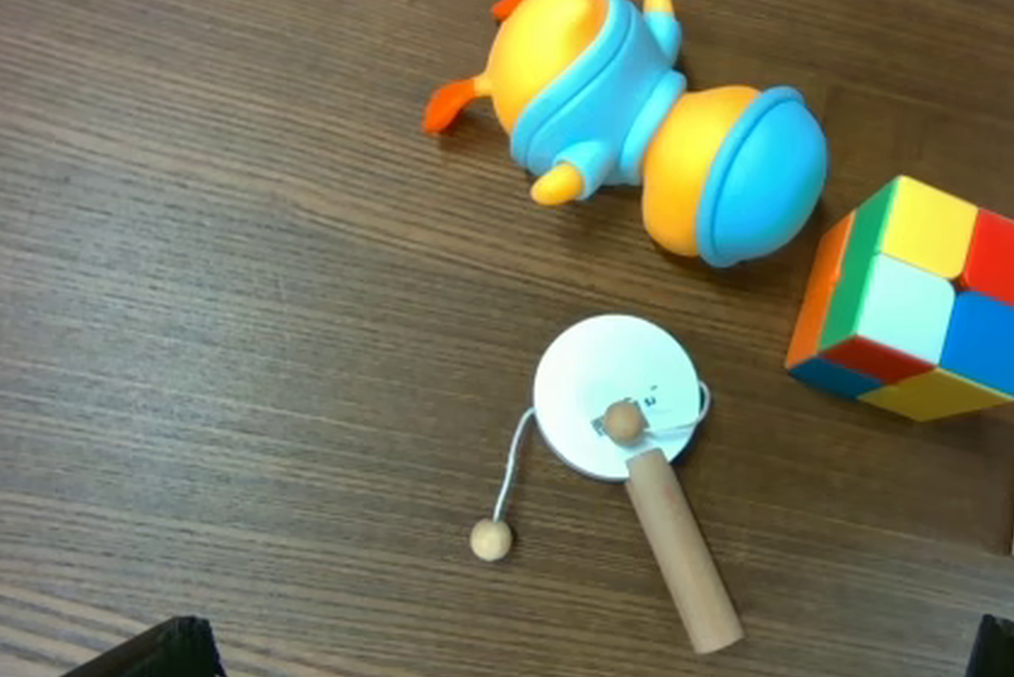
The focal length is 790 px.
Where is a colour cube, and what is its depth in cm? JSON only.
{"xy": [918, 319], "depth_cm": 20.9}
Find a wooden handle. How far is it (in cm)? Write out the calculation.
Location: (661, 507)
Opposite edges: (638, 454), (721, 646)
Span in pixels = √((721 − 638)² + (646 − 454)²) = 209 px
True span ≈ 5.8 cm
Distance = focal length × true span / span in pixels = 790 × 5.8 / 209 = 21.9 cm
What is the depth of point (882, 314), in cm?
20.8
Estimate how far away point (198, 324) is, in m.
0.231
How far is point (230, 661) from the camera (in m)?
0.216
